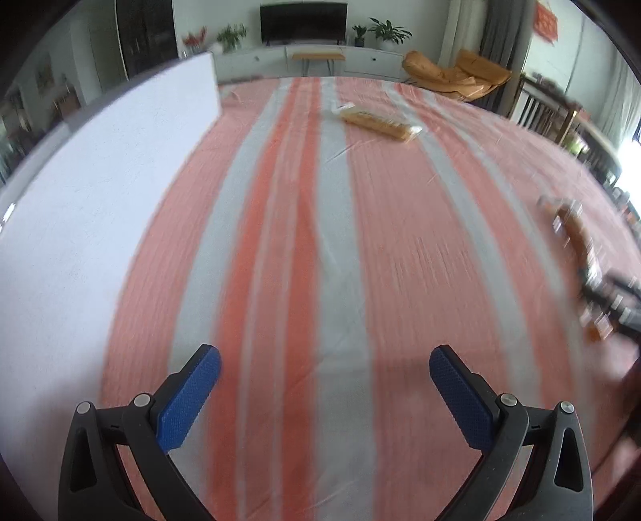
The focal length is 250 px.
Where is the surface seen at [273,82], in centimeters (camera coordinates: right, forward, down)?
(-10.1, 37.5, -38.5)

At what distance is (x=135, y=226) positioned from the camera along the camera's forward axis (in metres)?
0.14

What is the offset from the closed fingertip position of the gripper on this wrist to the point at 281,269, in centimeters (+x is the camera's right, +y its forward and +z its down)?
(-2.4, 0.9, -3.8)

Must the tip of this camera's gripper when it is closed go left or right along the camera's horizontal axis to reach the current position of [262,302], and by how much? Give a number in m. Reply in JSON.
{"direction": "left", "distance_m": 0.032}

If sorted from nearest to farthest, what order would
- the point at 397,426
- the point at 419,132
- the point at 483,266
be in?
the point at 397,426, the point at 483,266, the point at 419,132

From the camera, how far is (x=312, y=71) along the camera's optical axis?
184.7cm

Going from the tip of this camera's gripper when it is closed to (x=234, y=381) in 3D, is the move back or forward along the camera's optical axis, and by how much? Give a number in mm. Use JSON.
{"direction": "back", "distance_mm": 25}

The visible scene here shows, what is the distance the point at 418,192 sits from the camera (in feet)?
0.59

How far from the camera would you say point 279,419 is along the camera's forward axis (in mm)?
97

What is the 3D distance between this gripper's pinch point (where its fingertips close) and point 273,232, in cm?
7.4

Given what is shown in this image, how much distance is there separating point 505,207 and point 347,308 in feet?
0.61

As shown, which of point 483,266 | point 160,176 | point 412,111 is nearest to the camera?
point 483,266

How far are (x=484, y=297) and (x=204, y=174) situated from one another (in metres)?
0.24

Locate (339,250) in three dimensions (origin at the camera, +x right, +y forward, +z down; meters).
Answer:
(0.009, 0.147, -0.015)

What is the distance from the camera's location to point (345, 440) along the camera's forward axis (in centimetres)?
9.2

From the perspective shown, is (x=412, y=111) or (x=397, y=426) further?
(x=412, y=111)

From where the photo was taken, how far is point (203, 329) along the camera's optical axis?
0.12m

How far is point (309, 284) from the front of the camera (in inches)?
5.30

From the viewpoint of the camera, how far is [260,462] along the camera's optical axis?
8.5 cm

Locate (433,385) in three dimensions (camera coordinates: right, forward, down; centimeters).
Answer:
(5.4, 10.5, 5.3)

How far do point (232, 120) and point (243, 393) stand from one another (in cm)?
31.2

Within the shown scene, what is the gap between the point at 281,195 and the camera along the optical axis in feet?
0.57

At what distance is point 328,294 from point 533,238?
19.5 centimetres

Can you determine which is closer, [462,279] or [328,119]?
[462,279]

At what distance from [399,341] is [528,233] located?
17.0 cm

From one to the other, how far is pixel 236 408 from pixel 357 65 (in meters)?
2.79
